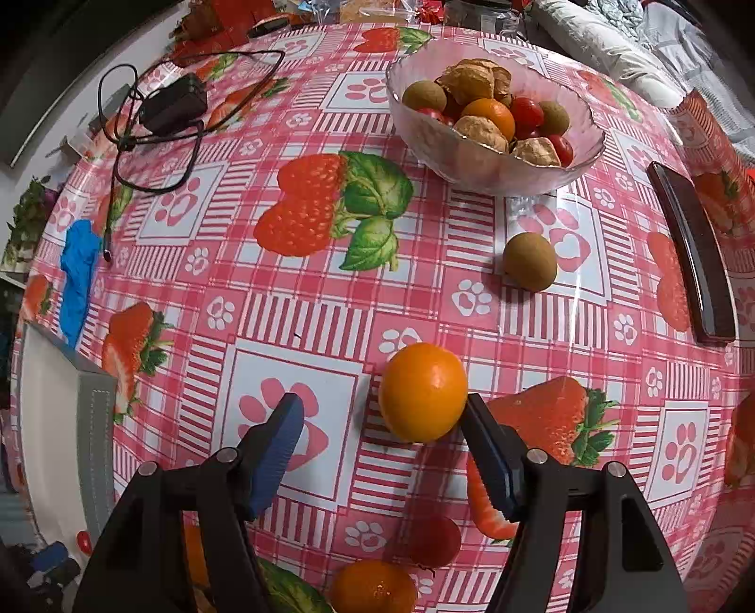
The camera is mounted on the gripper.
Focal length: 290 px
If the image is covered over from the top downward, is the brown round fruit at (530, 261) hidden before the red tomato at (435, 543)?

yes

Of the two sideways gaps around the brown round fruit at (530, 261), is the gap to the left border the smaller one?

no

To put the brown round fruit at (530, 261) at the image centre by turning the camera, should the camera turn left or right?

right

